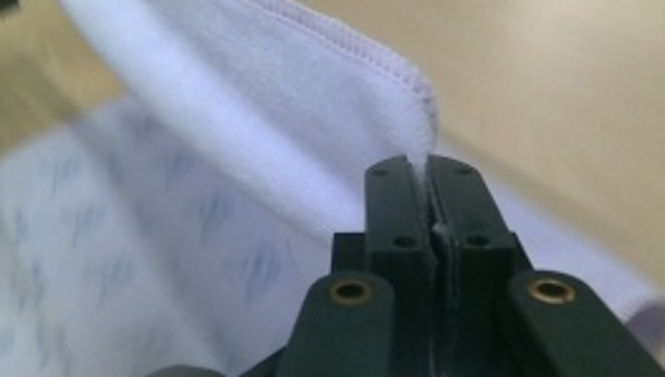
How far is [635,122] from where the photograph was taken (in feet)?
0.96

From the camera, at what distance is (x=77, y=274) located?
312 mm

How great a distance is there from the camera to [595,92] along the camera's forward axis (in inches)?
12.34

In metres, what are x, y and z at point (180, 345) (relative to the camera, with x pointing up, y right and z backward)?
(-0.075, -0.072, -0.269)

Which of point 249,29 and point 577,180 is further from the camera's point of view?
point 577,180

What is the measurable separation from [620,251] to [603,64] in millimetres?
138

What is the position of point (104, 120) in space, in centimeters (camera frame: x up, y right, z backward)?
(4.8, -16.0, -39.6)

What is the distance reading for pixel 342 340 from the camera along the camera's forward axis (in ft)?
0.20

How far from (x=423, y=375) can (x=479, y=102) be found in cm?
27.2

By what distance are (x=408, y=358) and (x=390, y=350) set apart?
2.2cm

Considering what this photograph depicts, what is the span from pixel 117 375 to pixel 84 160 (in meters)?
0.16

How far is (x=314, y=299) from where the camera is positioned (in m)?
0.07

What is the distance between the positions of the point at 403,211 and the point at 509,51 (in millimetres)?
301

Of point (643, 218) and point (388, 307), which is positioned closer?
point (388, 307)

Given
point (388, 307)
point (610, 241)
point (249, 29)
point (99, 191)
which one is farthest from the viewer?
point (99, 191)

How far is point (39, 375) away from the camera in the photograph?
279 mm

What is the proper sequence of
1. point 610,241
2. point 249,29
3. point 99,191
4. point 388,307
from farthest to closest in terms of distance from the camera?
point 99,191
point 610,241
point 249,29
point 388,307

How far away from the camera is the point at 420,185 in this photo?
108 millimetres

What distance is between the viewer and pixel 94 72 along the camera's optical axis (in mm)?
446

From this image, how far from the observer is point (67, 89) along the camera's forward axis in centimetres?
44.0

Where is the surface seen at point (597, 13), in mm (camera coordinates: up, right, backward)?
(119, 181, -358)

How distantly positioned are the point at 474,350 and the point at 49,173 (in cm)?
35.8

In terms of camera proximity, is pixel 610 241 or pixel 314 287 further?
pixel 610 241
